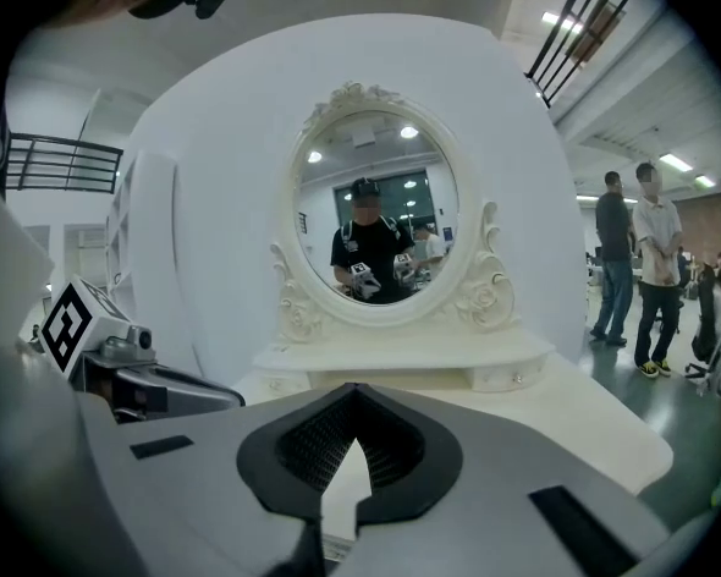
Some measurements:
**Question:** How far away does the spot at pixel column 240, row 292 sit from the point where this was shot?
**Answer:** approximately 64.9 centimetres

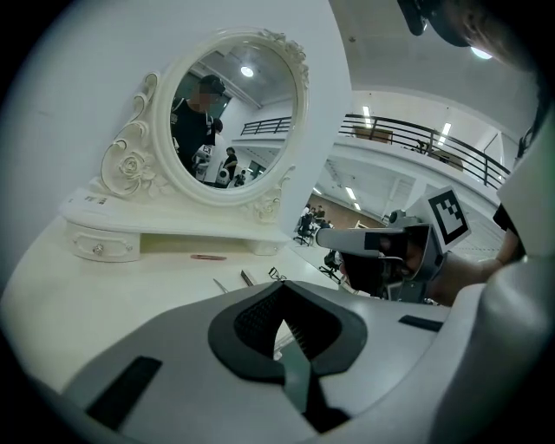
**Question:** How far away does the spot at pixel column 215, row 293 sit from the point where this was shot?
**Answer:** approximately 26.4 centimetres

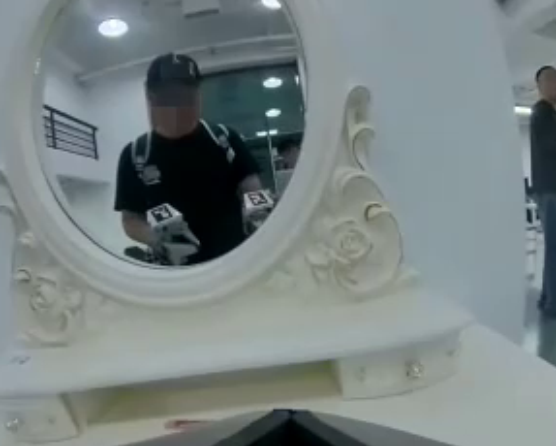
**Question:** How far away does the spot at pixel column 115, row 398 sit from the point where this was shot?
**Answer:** approximately 40.3 centimetres

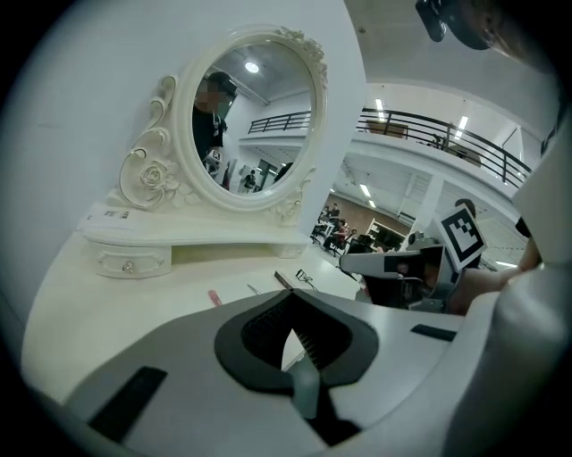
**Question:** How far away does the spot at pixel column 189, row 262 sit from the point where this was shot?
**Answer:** approximately 30.8 centimetres

